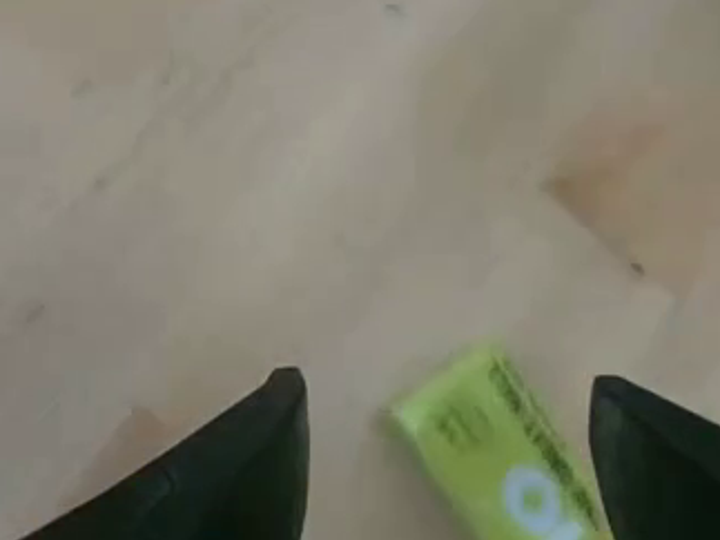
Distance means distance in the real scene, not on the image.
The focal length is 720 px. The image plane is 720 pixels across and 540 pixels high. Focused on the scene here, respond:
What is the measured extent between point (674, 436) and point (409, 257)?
3.90 inches

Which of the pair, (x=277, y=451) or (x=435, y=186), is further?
(x=435, y=186)

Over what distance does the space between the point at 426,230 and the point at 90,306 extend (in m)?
0.079

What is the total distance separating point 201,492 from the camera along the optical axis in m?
0.069

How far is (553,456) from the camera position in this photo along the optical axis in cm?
16.5

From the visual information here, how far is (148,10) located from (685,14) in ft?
0.499

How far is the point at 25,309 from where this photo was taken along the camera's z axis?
153 millimetres

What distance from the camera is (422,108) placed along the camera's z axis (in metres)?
0.184

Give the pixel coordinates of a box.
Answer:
(522, 483)

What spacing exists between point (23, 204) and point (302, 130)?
0.210 ft

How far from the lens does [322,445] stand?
16.2cm

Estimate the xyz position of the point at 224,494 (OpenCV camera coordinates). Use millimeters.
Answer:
(-13, 21, 69)

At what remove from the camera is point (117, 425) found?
152mm

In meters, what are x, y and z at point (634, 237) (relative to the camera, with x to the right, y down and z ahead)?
(0.073, -0.009, 0.191)

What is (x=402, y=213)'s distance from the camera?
0.177m

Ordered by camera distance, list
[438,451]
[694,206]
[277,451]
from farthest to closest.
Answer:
1. [694,206]
2. [438,451]
3. [277,451]

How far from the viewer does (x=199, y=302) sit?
6.37 inches

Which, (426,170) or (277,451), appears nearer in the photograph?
(277,451)
